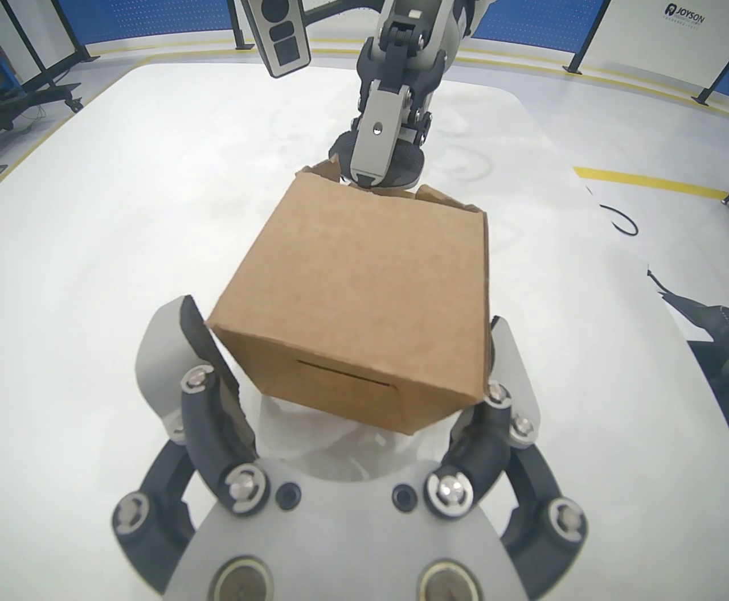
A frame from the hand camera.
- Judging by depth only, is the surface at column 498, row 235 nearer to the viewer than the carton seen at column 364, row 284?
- No
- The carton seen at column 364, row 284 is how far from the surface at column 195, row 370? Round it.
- 6 cm
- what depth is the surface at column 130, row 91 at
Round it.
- 34 cm
